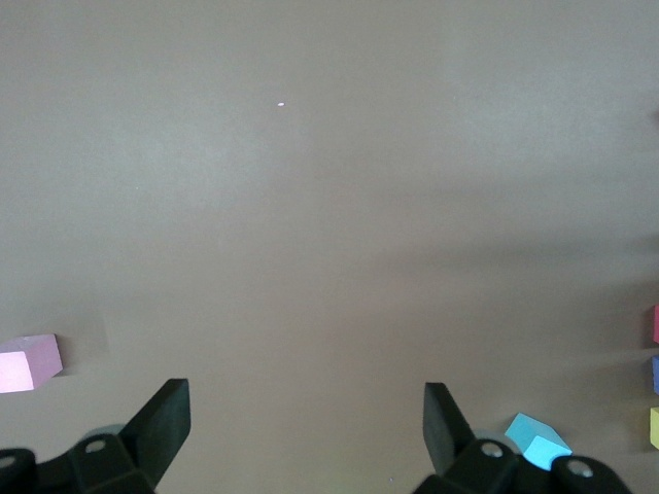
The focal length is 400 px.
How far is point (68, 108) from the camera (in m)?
0.541
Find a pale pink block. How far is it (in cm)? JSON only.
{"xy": [31, 360], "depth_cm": 55.8}
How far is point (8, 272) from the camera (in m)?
0.586
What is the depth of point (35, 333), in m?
0.605
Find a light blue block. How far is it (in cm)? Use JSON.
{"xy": [539, 442], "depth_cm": 57.9}
